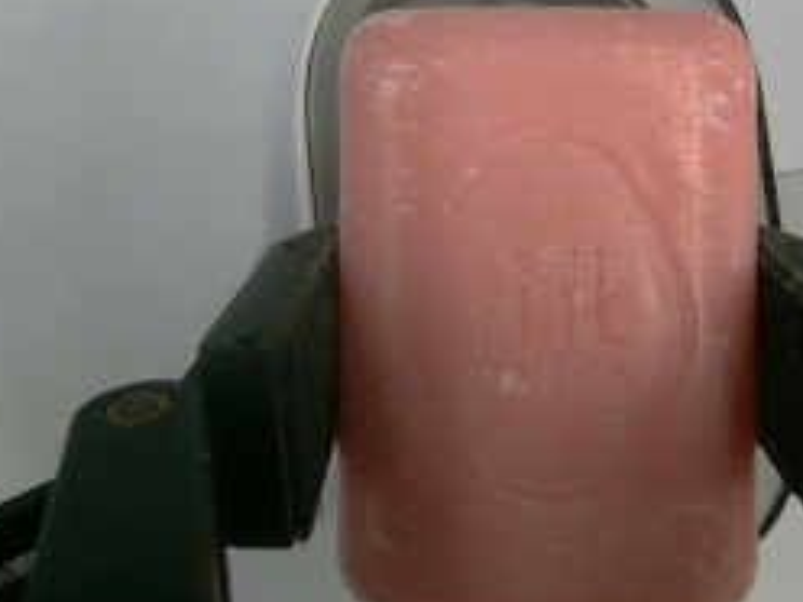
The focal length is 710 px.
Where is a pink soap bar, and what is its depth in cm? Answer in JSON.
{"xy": [545, 140], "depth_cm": 7.8}
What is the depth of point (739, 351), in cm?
8.0
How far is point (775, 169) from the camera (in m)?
0.19
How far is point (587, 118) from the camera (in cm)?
7.8
